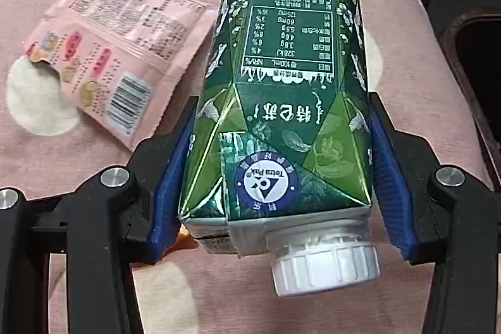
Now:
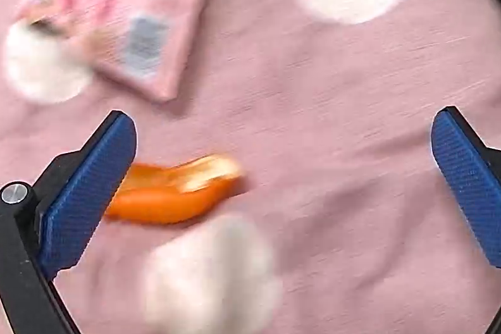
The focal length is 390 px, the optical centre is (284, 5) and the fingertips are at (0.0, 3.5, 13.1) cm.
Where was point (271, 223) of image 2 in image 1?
[199, 279]
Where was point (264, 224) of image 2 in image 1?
[194, 279]
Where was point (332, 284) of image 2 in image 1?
out of view
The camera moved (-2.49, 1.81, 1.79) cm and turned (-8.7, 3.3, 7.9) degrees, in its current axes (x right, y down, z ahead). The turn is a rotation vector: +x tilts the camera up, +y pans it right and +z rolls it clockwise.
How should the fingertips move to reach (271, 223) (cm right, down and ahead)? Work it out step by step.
In image 1: (199, 279)
Lens distortion: too large to triangulate
Depth ≈ 13.6 cm
Right of the camera ≈ -0.5 cm
Down from the camera ≈ 8.6 cm
Offset = (right, down, depth) − fingertips = (-0.5, 8.6, 13.6) − (0.0, 3.5, 13.1) = (-0.5, 5.1, 0.5) cm
Between the fingers? no
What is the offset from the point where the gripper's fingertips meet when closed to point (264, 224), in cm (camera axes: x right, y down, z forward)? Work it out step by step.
In image 1: (194, 279)
Lens distortion: too large to triangulate
Depth ≈ 13.7 cm
Right of the camera ≈ -0.8 cm
Down from the camera ≈ 8.7 cm
Offset = (right, down, depth) − fingertips = (-0.8, 8.7, 13.7) − (0.0, 3.5, 13.1) = (-0.8, 5.2, 0.6) cm
Between the fingers? no
